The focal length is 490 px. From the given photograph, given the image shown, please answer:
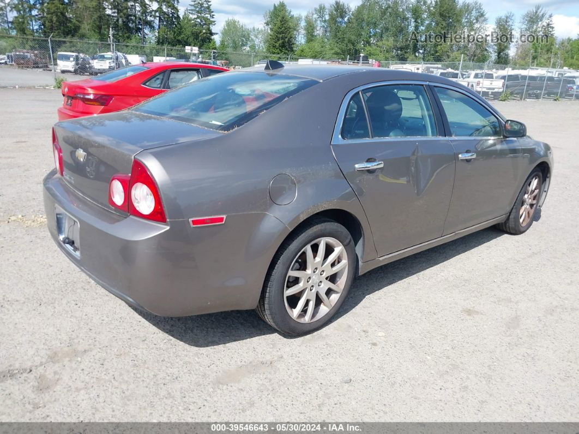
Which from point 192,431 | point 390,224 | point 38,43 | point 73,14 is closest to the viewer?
point 192,431

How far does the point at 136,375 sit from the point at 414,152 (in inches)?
91.8

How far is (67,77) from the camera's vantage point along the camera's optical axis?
2606 cm

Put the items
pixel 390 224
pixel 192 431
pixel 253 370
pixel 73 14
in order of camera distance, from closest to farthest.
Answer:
pixel 192 431 → pixel 253 370 → pixel 390 224 → pixel 73 14

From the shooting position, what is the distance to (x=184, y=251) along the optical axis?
2434 mm

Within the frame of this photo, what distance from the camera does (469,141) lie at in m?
4.07

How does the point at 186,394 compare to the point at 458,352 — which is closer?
the point at 186,394

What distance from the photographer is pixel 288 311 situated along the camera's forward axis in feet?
9.73

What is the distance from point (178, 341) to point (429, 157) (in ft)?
7.18

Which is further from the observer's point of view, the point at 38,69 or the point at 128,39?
the point at 128,39

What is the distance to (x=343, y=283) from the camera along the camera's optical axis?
3262 mm

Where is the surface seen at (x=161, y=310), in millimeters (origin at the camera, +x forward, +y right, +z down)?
(2551, -662, 480)

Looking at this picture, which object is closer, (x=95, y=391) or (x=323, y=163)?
(x=95, y=391)

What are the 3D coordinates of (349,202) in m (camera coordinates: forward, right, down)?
(3.08, 0.37, -0.09)

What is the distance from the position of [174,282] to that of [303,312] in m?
0.96

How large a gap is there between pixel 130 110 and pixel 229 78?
762 mm

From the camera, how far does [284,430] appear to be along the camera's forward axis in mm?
2330

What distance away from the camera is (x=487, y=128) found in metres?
4.39

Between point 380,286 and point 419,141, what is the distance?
1161mm

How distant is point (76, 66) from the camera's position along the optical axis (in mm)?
28406

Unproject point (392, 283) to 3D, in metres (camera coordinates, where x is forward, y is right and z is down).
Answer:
(3.97, 0.82, 0.53)

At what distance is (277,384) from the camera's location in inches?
104

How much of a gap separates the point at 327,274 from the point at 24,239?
9.14ft
